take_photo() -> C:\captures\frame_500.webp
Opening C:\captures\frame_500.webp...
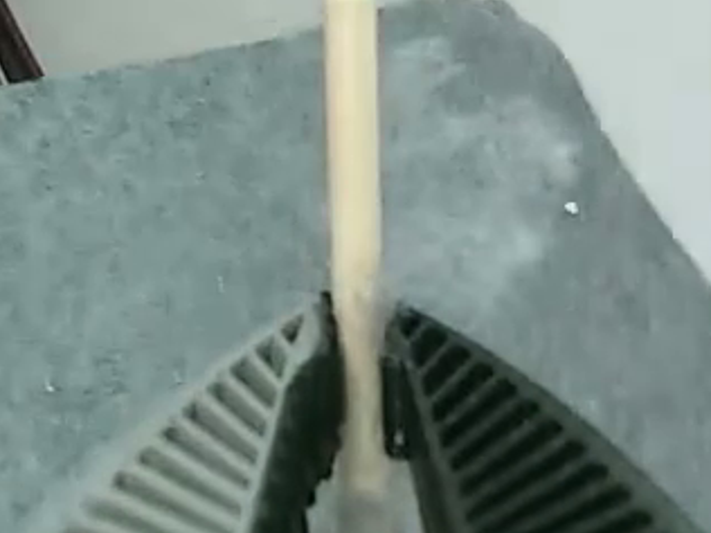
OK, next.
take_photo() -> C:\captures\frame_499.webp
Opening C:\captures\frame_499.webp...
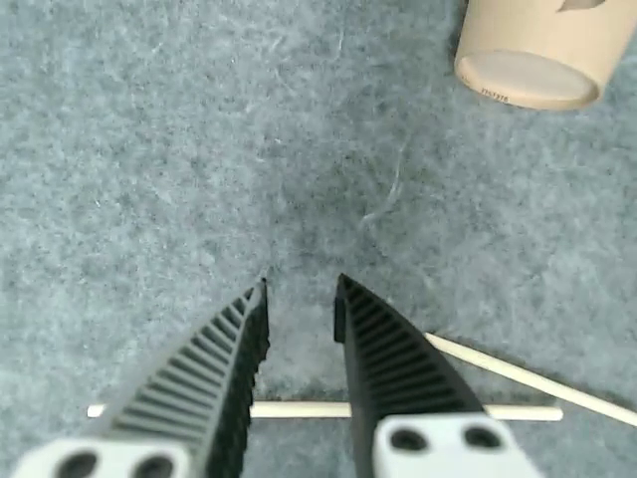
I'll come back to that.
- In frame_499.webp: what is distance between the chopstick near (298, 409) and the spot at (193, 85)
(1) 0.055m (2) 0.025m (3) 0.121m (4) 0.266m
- 3
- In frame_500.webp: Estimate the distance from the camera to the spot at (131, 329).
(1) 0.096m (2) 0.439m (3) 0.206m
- 2
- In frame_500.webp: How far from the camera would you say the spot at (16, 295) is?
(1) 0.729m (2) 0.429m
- 2
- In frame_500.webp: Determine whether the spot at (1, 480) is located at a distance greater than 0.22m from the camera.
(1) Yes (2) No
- 1
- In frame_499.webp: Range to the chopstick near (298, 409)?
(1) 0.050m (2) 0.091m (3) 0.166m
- 3
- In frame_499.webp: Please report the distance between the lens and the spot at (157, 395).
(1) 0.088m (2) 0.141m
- 1
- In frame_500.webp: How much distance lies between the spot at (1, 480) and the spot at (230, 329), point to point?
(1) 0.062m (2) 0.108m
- 2
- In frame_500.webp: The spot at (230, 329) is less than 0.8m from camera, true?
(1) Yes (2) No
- 1
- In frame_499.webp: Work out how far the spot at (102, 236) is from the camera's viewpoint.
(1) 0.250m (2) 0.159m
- 2
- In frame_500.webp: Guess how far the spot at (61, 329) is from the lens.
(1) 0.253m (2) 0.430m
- 2
